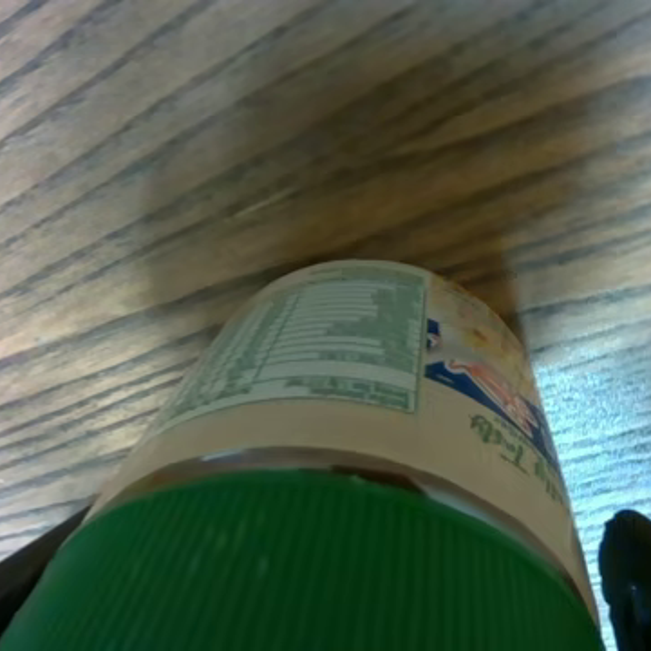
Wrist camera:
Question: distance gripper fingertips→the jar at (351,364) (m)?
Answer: I'd put it at 0.039m.

